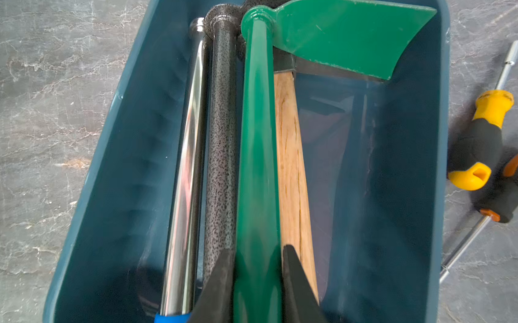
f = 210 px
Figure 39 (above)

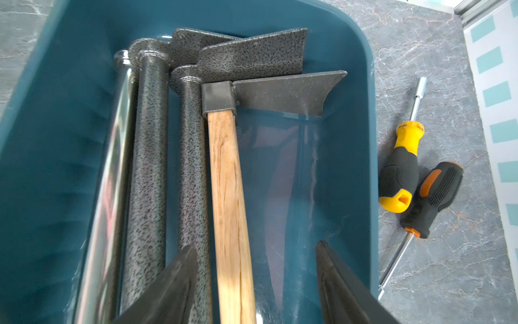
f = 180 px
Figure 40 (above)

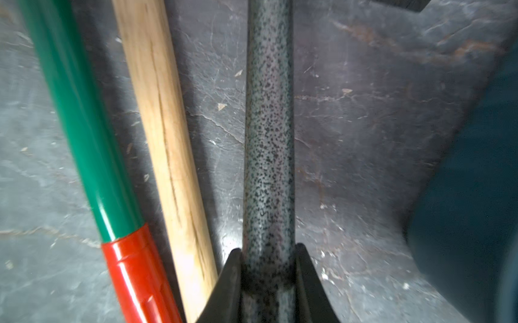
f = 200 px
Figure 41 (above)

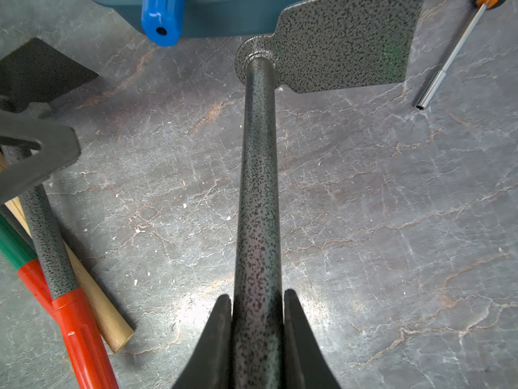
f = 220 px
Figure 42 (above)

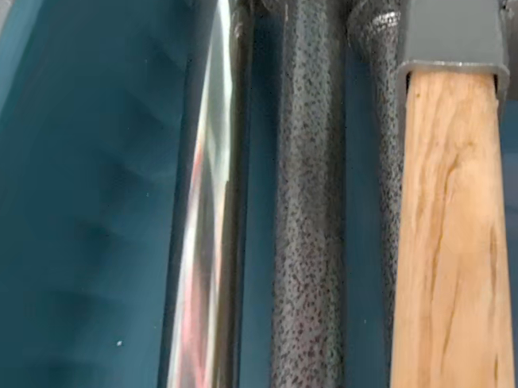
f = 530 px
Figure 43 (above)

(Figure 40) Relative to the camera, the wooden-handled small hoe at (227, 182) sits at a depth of 14 centimeters.
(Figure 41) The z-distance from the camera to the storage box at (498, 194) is 9 centimeters.
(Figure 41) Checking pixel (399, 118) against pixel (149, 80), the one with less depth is pixel (149, 80).
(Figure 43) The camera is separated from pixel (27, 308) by 19 centimeters.
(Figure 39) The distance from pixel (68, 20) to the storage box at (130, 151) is 21 centimeters.
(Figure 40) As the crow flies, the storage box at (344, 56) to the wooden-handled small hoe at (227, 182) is 16 centimeters.
